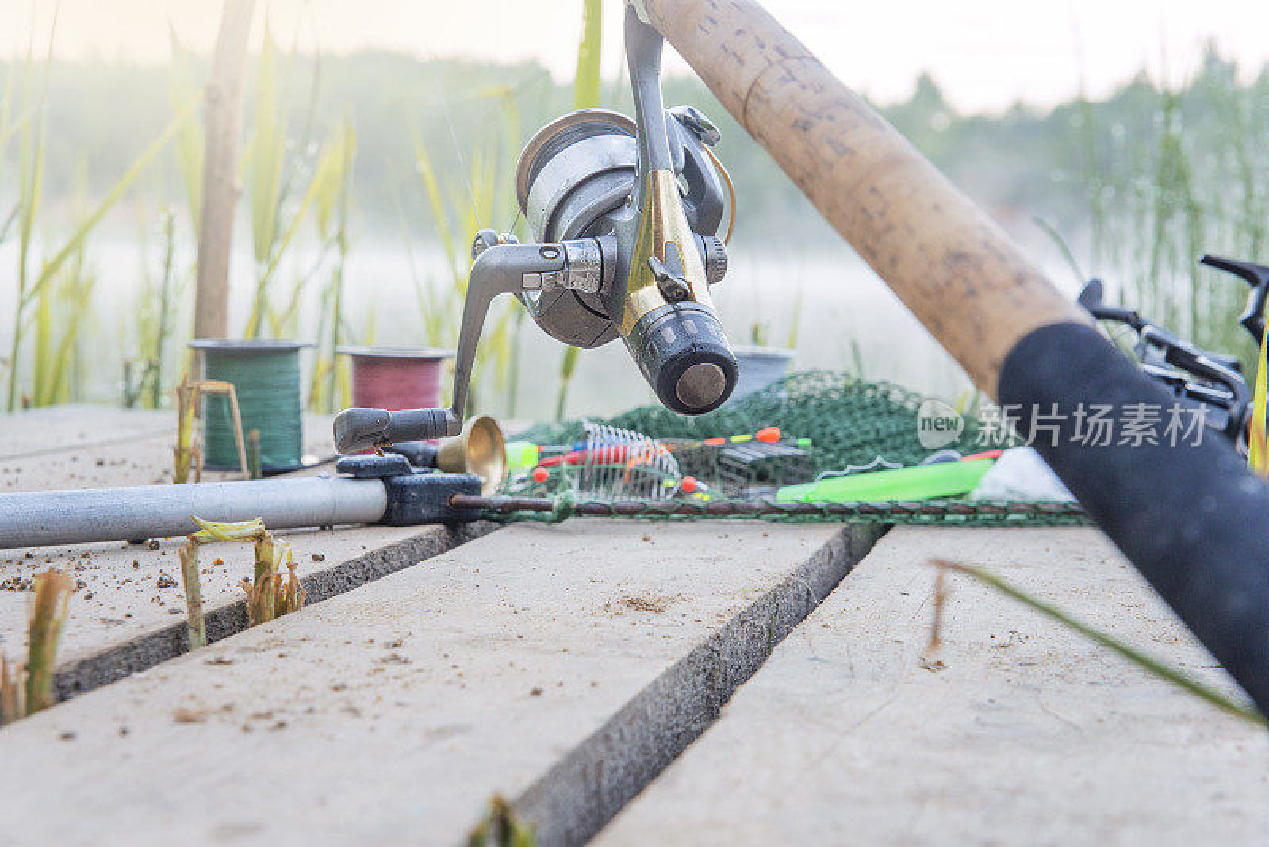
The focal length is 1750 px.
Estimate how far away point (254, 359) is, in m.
1.091
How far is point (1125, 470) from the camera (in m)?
0.597
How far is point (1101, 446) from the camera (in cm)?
60.0
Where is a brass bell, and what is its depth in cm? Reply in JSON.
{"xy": [476, 452], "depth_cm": 103.2}
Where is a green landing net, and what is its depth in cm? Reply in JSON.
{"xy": [785, 476], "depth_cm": 111.5}
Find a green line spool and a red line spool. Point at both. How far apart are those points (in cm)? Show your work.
Green line spool: pixel (254, 402), depth ≈ 108.9 cm
Red line spool: pixel (397, 376), depth ≈ 111.9 cm
Gap in the image plane ≈ 8.6 cm
Depth gap = 111.9 − 108.9 = 3.0 cm
Distance = √(gap in the image plane² + depth gap²) = √(8.6² + 3.0²) = 9.1 cm
